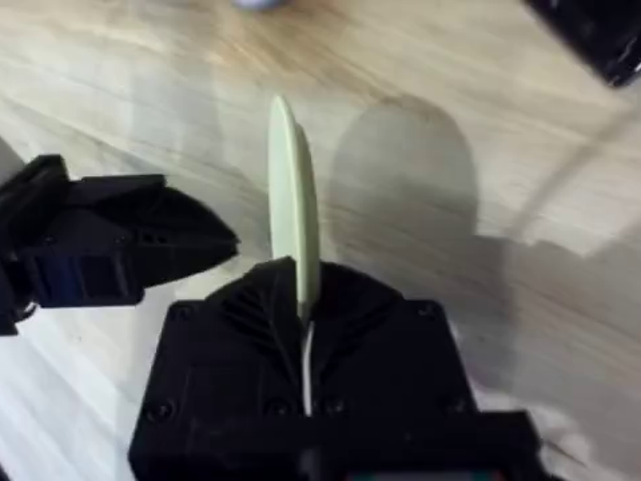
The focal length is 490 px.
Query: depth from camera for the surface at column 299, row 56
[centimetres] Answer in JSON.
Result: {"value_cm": 30.4}
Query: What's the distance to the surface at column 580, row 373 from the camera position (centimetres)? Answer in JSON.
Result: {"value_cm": 23.3}
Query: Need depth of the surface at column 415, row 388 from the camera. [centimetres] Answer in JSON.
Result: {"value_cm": 12.2}
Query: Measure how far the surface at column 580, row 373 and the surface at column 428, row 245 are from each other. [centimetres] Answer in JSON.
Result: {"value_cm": 9.3}
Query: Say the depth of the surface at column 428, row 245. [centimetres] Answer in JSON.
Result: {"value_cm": 26.9}
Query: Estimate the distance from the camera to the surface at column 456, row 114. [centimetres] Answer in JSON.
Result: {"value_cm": 25.0}
